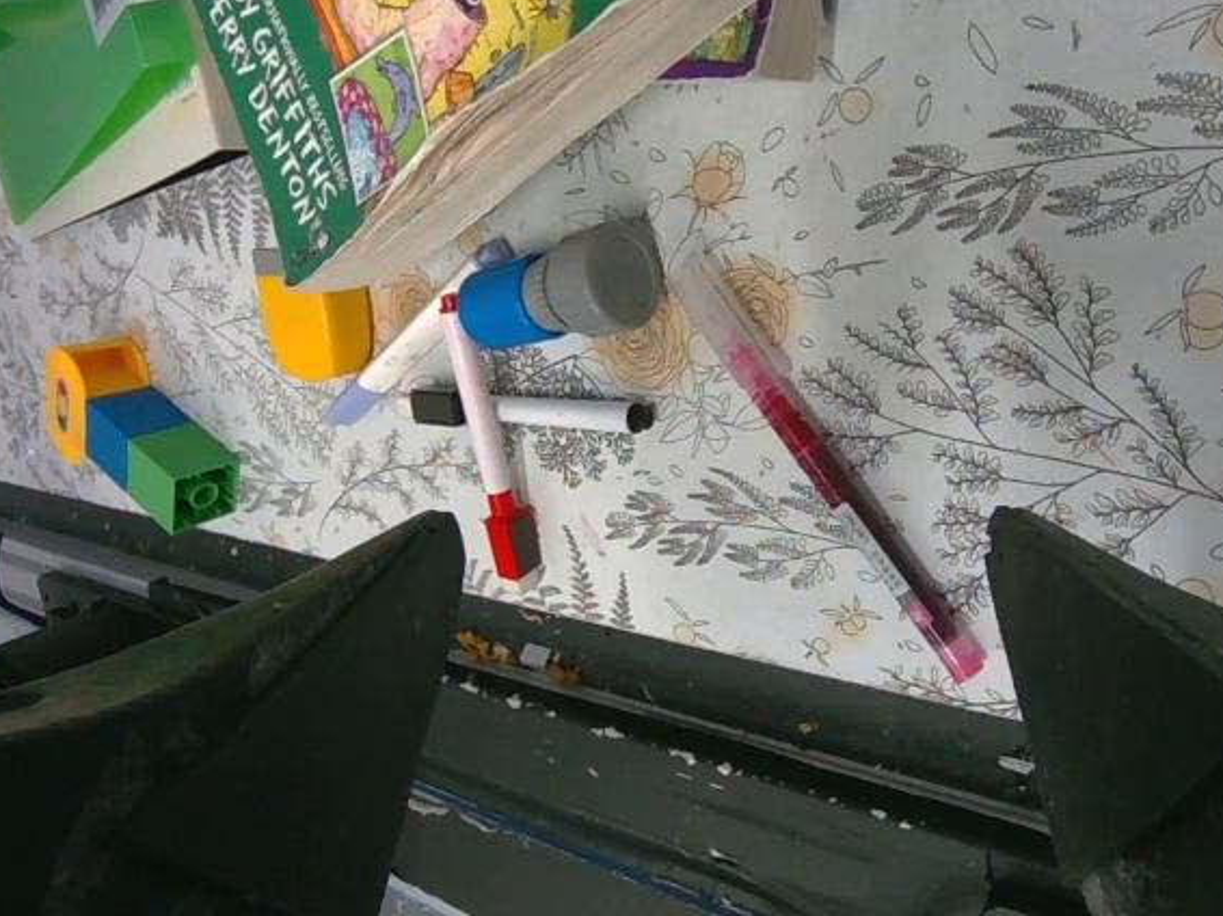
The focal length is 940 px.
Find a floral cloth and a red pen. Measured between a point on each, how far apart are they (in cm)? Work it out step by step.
Floral cloth: at (1167, 230), depth ~ 21.0 cm
Red pen: at (755, 359), depth ~ 26.9 cm
Gap across the image ~ 9.5 cm
Depth gap = 26.9 - 21.0 = 5.9 cm
Total distance = sqrt(gap across the image**2 + depth gap**2) = sqrt(9.5**2 + 5.9**2) = 11.2 cm
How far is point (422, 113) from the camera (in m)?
0.25
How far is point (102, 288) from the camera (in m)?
0.48
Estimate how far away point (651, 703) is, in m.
0.35
